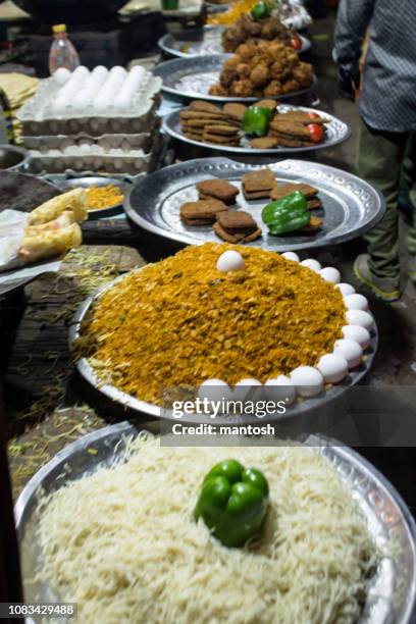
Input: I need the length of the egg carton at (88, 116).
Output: My estimate is 0.29 meters.
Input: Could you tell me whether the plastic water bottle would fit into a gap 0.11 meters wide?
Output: Yes
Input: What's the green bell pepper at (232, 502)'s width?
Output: Roughly 0.08 meters.
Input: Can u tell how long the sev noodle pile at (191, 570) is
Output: Somewhere around 0.37 meters.
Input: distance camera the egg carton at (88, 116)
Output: 2.05 meters.
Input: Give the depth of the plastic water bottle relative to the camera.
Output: The plastic water bottle sits about 2.61 meters away.
